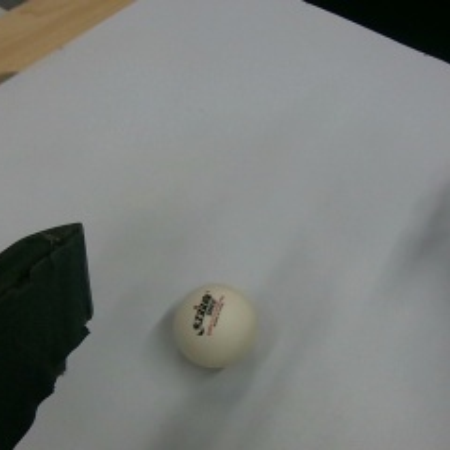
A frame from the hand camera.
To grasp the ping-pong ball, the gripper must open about 1.5 inches.
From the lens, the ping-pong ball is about 7.1 inches away.
